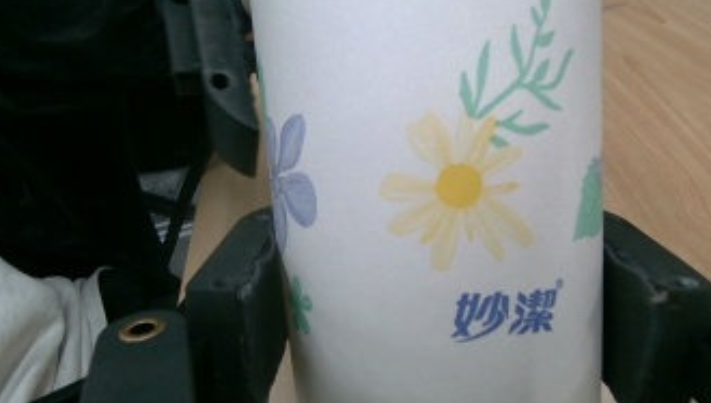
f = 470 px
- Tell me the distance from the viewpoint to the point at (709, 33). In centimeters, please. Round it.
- 35 centimeters from the camera.
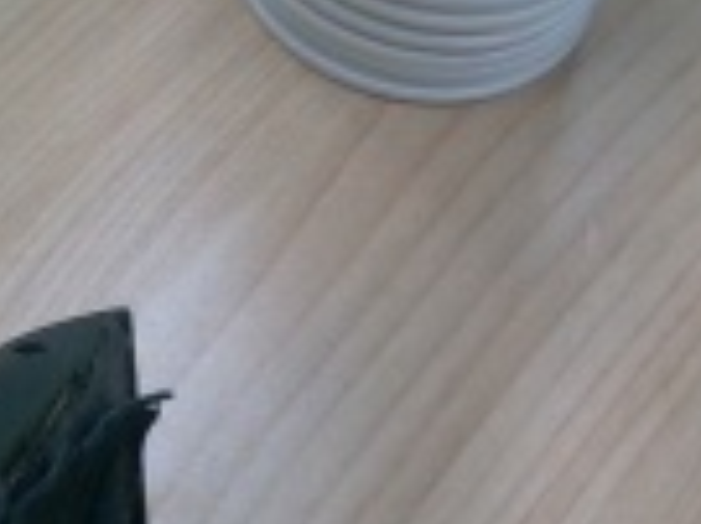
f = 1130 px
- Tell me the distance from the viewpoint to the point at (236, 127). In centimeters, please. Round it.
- 20 centimeters from the camera.
